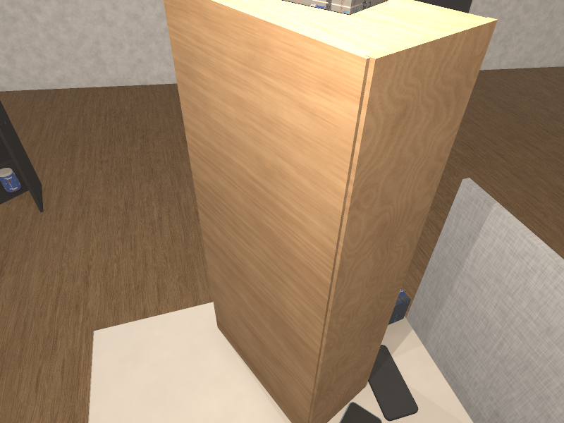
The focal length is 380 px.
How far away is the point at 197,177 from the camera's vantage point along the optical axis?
1.884 ft

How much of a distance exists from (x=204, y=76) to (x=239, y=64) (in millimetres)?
79

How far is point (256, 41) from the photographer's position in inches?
12.94

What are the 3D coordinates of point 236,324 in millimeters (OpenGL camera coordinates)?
(-88, -218, -736)

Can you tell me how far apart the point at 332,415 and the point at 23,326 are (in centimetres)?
139.7

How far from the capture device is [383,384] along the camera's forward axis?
0.766m

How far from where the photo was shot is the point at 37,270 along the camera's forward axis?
1750 millimetres

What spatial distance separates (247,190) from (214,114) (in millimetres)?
97

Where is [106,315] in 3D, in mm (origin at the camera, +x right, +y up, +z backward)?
(-726, -429, -1578)

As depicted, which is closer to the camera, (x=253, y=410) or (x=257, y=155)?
(x=257, y=155)

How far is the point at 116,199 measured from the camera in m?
2.140

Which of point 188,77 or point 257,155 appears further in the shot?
point 188,77

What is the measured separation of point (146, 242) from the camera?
74.73 inches

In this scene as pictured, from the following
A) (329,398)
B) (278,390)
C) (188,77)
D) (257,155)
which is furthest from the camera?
(278,390)

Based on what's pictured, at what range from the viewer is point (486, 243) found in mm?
893

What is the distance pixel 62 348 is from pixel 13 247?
702 millimetres

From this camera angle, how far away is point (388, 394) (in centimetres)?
75.2

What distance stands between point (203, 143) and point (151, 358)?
530 millimetres

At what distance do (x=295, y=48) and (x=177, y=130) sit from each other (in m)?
2.602

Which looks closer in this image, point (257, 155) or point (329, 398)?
point (257, 155)

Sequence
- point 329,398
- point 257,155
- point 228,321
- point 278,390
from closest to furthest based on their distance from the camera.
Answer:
point 257,155
point 329,398
point 278,390
point 228,321

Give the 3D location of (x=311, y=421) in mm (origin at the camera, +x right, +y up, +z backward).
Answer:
(50, -349, -637)

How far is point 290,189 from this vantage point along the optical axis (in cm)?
38.5
